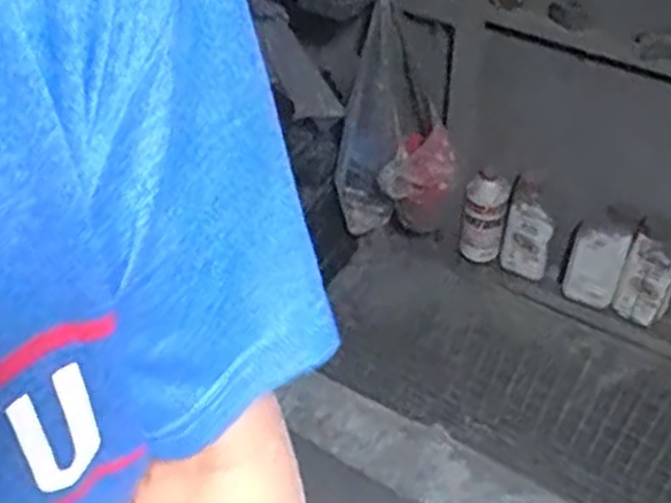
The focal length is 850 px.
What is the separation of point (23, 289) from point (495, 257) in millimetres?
1422

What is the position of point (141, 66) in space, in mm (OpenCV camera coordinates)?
(-50, -48, 218)

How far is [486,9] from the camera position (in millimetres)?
1307

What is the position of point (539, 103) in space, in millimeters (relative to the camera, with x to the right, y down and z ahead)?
(335, -242, 1385)

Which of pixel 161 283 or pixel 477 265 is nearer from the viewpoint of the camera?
pixel 161 283

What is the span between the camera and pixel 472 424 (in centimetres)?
149.4

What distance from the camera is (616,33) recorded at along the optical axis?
1.238 meters

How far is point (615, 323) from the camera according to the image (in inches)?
60.11

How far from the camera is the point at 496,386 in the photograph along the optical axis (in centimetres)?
151.4

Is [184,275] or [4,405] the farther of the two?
[184,275]

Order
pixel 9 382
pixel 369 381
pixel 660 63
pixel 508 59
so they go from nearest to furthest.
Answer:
pixel 9 382 < pixel 660 63 < pixel 508 59 < pixel 369 381

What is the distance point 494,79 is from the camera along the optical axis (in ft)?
4.567

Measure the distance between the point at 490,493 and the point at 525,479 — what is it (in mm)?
68

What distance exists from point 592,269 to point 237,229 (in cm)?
129.7

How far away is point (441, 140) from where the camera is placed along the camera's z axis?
1395 millimetres

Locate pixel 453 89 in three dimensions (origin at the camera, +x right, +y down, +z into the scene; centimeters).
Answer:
(19.9, -27.4, 142.3)

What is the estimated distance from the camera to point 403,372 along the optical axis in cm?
153.2

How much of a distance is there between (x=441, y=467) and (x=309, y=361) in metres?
1.150

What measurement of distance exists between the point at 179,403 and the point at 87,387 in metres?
0.047

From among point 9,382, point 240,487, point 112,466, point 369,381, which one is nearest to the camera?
point 9,382

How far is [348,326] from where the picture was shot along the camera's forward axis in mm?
1565

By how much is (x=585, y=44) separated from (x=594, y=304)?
0.501 m

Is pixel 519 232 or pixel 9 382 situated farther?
pixel 519 232
